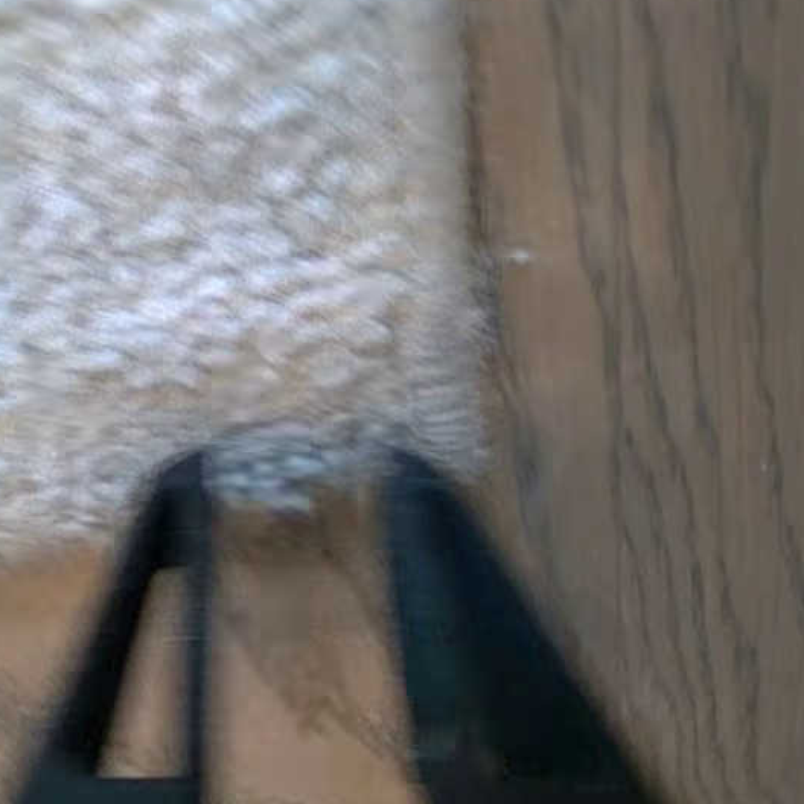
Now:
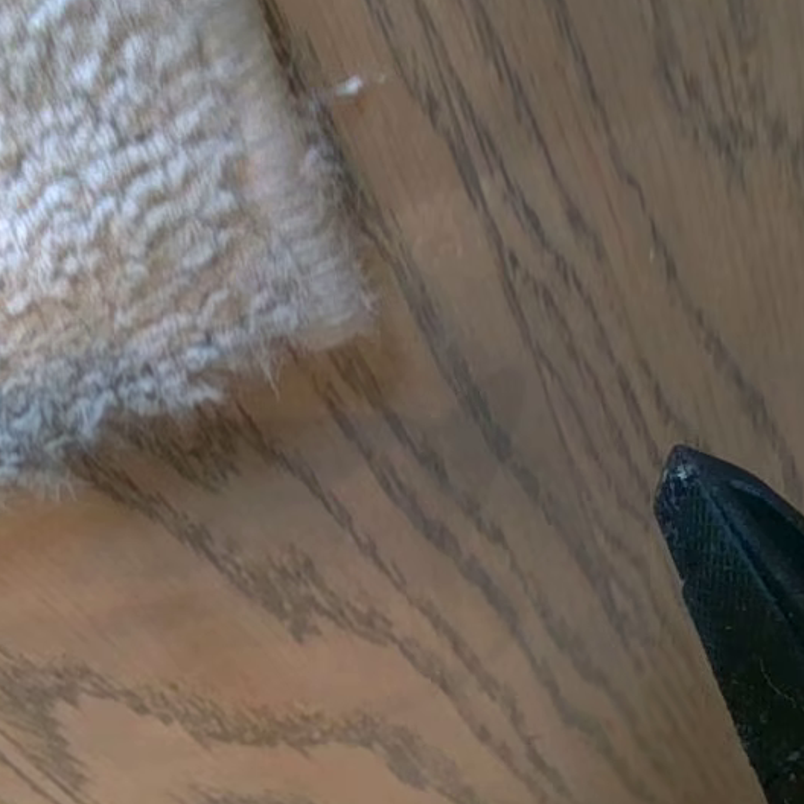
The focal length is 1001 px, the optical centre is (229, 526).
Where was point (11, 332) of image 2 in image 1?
[125, 403]
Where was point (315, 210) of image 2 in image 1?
[456, 363]
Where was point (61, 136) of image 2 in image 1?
[235, 233]
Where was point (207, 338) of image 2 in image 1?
[315, 452]
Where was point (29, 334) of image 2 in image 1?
[143, 408]
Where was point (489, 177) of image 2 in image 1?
[633, 360]
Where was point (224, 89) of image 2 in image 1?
[411, 228]
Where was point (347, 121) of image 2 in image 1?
[511, 281]
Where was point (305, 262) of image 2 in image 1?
[430, 407]
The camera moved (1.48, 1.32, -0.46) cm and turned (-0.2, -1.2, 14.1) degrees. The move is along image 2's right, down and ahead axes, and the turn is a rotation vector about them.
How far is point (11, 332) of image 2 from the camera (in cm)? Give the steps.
In image 1: (125, 403)
Lens distortion: small
With the camera's turn undone = (125, 403) rotated by (0.2, 1.2, -14.1) degrees = (119, 426)
Parallax in x = 119 - 11 = 108 px
Pixels from centre = 119 - 229 = -110 px
Depth = (focal length · move right - pixels from centre · move ahead) / parallax = (1001 · 1.48 - (-110) · (-0.46)) / 108 = (1481.48 - 50.6) / 108 = 1430.88 / 108 = 13.2 cm
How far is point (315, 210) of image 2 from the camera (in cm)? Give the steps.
In image 1: (456, 363)
Lens distortion: small
With the camera's turn undone = (456, 363) rotated by (0.2, 1.2, -14.1) degrees = (431, 305)
Parallax in x = 431 - 315 = 116 px
Pixels from centre = 431 - 229 = 202 px
Depth = (focal length · move right - pixels from centre · move ahead) / parallax = (1001 · 1.48 - 202 · (-0.46)) / 116 = (1481.48 - (-92.92)) / 116 = 1574.4 / 116 = 13.6 cm
